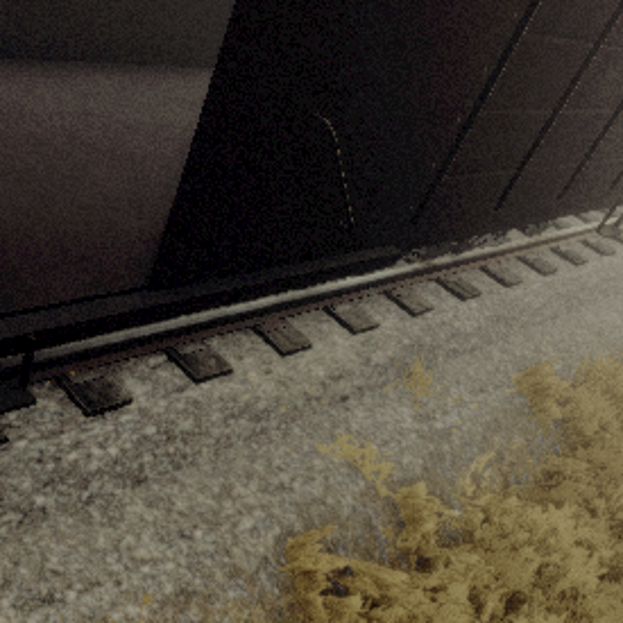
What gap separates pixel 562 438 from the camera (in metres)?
7.72

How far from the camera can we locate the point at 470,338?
8302mm

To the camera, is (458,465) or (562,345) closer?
(458,465)

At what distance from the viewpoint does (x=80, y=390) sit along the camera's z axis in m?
4.90

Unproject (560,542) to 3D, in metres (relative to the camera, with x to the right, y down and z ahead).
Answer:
(1.93, 1.90, 6.18)

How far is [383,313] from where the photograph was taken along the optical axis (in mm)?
7828

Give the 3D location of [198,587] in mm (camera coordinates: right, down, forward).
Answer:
(-696, 1705, 4239)

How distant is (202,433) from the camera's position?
525 cm

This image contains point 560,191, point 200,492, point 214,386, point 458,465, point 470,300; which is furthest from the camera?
point 470,300

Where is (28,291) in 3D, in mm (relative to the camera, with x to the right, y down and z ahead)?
(-1466, -104, 3569)

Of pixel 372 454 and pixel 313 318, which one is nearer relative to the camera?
pixel 372 454

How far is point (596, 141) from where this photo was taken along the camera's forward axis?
776 cm

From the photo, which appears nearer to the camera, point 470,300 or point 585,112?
point 585,112

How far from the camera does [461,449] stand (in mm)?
6686

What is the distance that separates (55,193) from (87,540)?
2207 millimetres

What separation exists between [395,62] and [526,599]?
399 centimetres

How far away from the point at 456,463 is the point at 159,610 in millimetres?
3307

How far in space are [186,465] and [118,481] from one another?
0.59 metres

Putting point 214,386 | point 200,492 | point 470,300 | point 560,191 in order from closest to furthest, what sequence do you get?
1. point 200,492
2. point 214,386
3. point 560,191
4. point 470,300

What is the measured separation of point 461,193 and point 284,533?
3.09 meters

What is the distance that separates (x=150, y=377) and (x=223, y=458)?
0.85 meters

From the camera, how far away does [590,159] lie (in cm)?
801

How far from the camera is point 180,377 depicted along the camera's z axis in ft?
18.3
